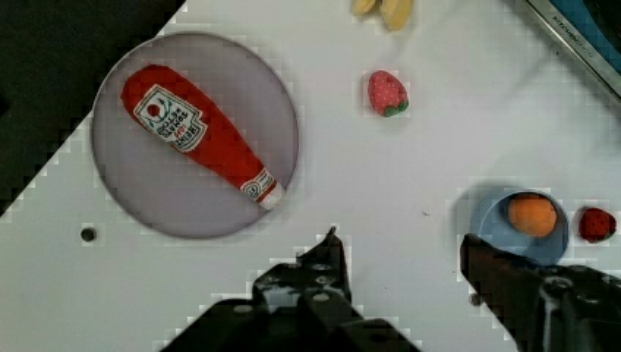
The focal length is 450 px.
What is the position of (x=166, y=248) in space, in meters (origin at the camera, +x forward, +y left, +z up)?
(0.547, 0.183, -0.093)

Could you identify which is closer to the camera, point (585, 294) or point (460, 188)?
point (585, 294)

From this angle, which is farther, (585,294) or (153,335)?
(153,335)

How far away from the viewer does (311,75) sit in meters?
0.550

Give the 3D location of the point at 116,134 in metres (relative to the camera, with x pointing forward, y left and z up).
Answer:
(0.526, 0.233, 0.043)

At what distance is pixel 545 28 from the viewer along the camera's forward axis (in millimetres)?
552

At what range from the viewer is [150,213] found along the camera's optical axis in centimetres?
53.3

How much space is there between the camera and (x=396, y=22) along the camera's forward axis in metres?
0.540

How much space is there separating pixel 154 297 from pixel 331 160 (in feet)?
0.886

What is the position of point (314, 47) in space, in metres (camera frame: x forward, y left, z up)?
(0.550, 0.004, 0.150)

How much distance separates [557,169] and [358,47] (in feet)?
0.942

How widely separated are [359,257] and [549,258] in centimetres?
22.7

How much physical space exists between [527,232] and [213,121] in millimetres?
391

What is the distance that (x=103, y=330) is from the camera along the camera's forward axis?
546 millimetres

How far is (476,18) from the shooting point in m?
0.560

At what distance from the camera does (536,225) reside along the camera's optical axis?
20.78 inches

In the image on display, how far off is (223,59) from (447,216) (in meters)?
0.330

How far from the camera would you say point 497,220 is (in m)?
0.560

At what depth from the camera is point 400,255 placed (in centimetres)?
55.6

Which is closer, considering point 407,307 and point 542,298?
point 542,298

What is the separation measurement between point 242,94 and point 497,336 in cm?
42.6
